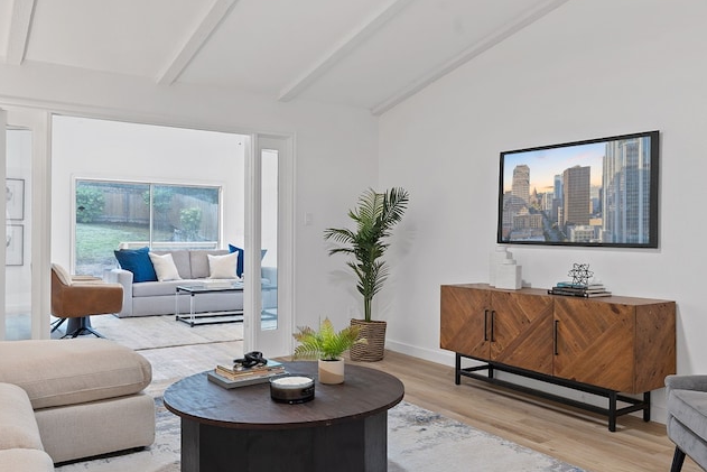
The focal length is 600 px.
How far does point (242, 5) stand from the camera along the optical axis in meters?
3.91

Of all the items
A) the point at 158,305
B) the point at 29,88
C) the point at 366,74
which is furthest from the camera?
the point at 158,305

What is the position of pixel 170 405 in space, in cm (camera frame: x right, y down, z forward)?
(-73, 67, 238)

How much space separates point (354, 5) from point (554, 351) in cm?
258

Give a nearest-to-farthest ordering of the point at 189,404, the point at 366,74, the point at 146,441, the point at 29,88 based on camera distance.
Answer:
the point at 189,404 → the point at 146,441 → the point at 29,88 → the point at 366,74

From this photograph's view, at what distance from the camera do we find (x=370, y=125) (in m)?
5.91

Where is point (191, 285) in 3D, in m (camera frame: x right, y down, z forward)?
(-2.13, 0.65, 7.88)

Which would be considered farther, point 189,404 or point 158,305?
point 158,305

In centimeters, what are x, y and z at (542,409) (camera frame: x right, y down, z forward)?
(122, 111, 386)

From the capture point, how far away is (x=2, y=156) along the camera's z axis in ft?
13.7

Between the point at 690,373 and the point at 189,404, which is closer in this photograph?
the point at 189,404

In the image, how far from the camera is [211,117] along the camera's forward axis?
16.4 ft

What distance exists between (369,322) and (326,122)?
1.90m

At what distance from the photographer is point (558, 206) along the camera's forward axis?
4.17 m

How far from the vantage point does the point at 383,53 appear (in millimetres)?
4762

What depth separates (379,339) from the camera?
529 centimetres

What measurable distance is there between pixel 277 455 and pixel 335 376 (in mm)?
527

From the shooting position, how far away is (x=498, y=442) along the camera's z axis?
3211 mm

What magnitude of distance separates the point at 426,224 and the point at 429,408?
1934 mm

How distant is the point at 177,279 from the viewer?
27.3 feet

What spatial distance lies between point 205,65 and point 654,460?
3.93 meters

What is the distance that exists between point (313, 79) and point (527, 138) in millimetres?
1793
